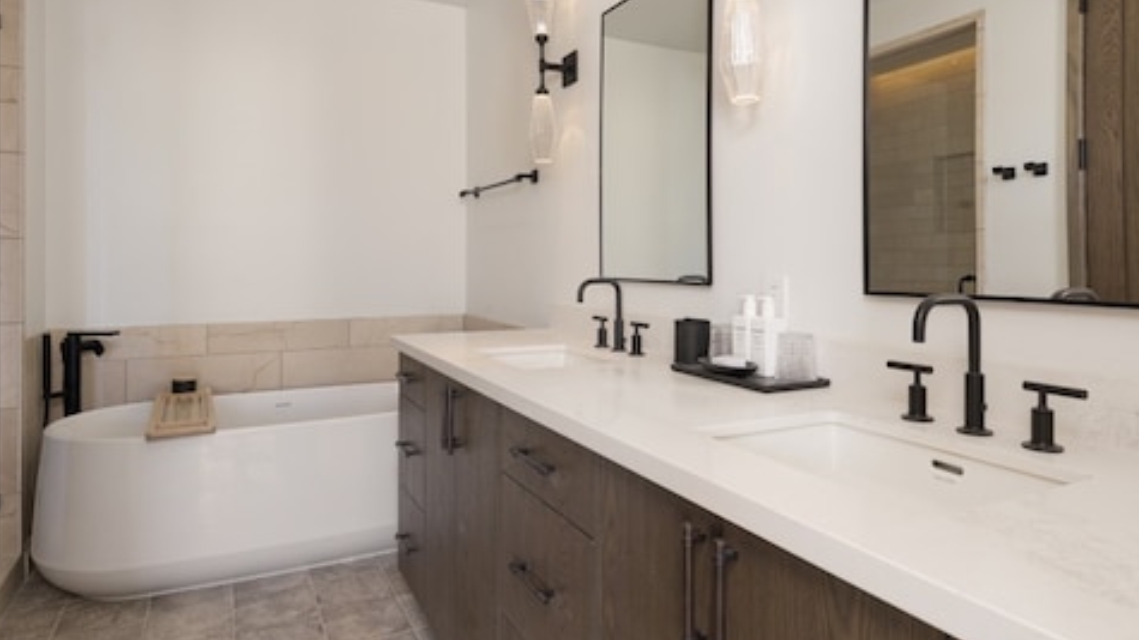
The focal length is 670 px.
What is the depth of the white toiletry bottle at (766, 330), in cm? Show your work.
Edges: (767, 294), (767, 377)
Physical size ≈ 18.5 cm
Apparent size = 377 − 294 = 83 px
Distance from the camera = focal length × physical size / apparent size = 670 × 18.5 / 83 = 149.3 cm
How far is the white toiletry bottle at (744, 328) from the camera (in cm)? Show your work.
Edges: (747, 294), (741, 360)
Physical size ≈ 14.9 cm
Apparent size = √((747 − 741)² + (360 − 294)²) = 66 px
Distance from the camera = focal length × physical size / apparent size = 670 × 14.9 / 66 = 151.3 cm
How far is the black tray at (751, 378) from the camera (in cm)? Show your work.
Edges: (670, 367), (828, 386)
Physical size ≈ 33.5 cm
Apparent size = √((828 − 670)² + (386 − 367)²) = 159 px
Distance from the camera = focal length × physical size / apparent size = 670 × 33.5 / 159 = 141.2 cm
